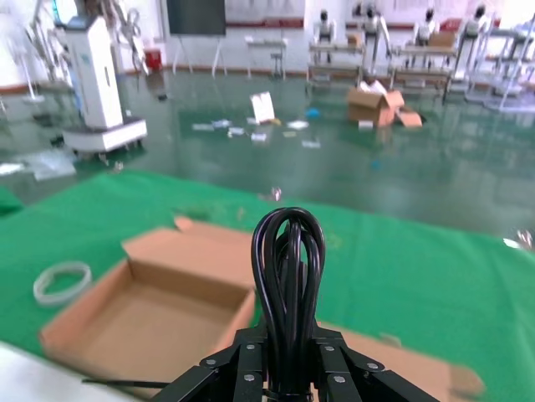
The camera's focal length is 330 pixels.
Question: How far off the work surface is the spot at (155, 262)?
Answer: It's 5.0 centimetres up.

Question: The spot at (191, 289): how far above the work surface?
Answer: It's 1.5 centimetres up.

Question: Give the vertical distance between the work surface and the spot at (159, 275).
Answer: It's 2.9 centimetres up.

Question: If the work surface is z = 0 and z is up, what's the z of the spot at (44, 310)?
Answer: It's 0.0 centimetres up.

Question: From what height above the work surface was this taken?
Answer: It's 41.2 centimetres up.

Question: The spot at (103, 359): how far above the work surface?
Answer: Its height is 0.0 centimetres.

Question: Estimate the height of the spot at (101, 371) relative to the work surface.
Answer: Its height is 2.3 centimetres.

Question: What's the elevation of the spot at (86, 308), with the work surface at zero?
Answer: Its height is 2.8 centimetres.

